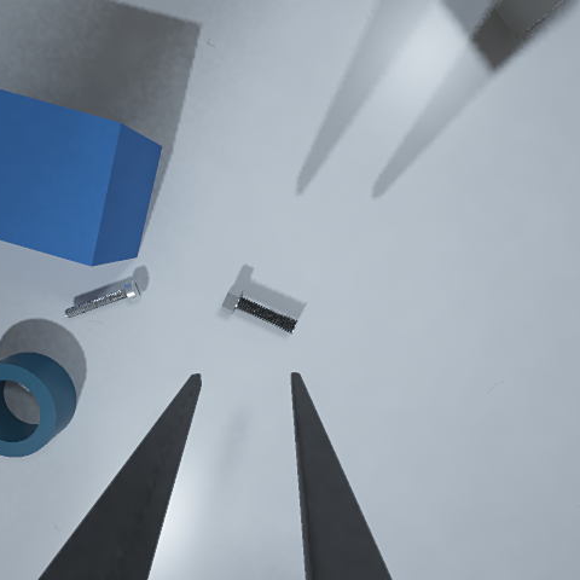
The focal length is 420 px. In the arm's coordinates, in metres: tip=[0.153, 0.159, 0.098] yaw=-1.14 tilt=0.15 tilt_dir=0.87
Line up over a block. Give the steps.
Block: pixel (15, 167)
Spot straight below the gripper: (263, 331)
Offset right in the image ≈ -0.088 m
Offset up in the image ≈ 0.075 m
Image right, in the arm's axes = (cos(yaw), sin(yaw)) = (cos(-1.14), sin(-1.14)) = (0.418, -0.909)
Image up, in the arm's axes = (-sin(yaw), cos(yaw)) = (0.909, 0.418)
Move = offset right * image right + offset up * image up = -0.088 * (0.418, -0.909) + 0.075 * (0.909, 0.418) = (0.031, 0.111) m
Goal = tip + move = (0.153, 0.159) + (0.031, 0.111) = (0.184, 0.270) m
Length of the move = sqrt(0.031^2 + 0.111^2) = 0.115 m
Lined up before the move (within 0.02 m)? 0.115 >= 0.02, so no
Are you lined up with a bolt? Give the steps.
Bolt: pixel (256, 309)
Spot straight below the gripper: (263, 331)
Offset right in the image ≈ -0.002 m
Offset up in the image ≈ 0.012 m
Image right, in the arm's axes = (cos(yaw), sin(yaw)) = (cos(-1.14), sin(-1.14)) = (0.418, -0.909)
Image up, in the arm's axes = (-sin(yaw), cos(yaw)) = (0.909, 0.418)
Move = offset right * image right + offset up * image up = -0.002 * (0.418, -0.909) + 0.012 * (0.909, 0.418) = (0.010, 0.007) m
Goal = tip + move = (0.153, 0.159) + (0.010, 0.007) = (0.163, 0.166) m
Length of the move = sqrt(0.010^2 + 0.007^2) = 0.012 m
Lined up (within 0.02 m)? 0.012 < 0.02, so yes
